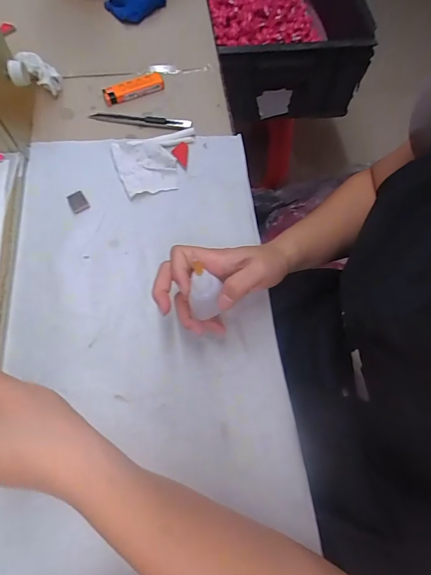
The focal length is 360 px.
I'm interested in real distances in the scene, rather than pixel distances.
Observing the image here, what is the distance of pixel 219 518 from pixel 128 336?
188 mm

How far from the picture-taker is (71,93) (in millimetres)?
476

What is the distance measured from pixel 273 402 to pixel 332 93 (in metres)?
0.664

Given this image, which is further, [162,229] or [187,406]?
[162,229]

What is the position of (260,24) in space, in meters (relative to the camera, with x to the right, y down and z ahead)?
(0.099, -0.586, 0.810)

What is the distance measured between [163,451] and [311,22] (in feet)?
3.275

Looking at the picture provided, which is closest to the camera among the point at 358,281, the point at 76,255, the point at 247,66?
the point at 358,281

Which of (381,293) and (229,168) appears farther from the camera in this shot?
(229,168)

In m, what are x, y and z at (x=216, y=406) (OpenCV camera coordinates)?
(0.001, 0.110, 0.336)

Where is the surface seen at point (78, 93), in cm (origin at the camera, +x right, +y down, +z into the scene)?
(-17.9, -25.4, 47.6)

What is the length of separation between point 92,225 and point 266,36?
2.268 ft

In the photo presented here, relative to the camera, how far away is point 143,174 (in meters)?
0.429

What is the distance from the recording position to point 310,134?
1377 millimetres

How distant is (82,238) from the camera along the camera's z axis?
0.401 metres

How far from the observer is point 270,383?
0.342m

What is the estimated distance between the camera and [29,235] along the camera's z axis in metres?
0.392

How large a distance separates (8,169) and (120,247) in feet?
0.530

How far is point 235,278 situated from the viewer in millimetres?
299

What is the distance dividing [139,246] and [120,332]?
0.096m

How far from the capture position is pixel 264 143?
0.990 meters

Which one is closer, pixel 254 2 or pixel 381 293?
pixel 381 293

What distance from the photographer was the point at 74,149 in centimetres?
44.9

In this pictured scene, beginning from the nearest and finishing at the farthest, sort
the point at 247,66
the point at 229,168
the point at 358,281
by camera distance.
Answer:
the point at 358,281 < the point at 229,168 < the point at 247,66
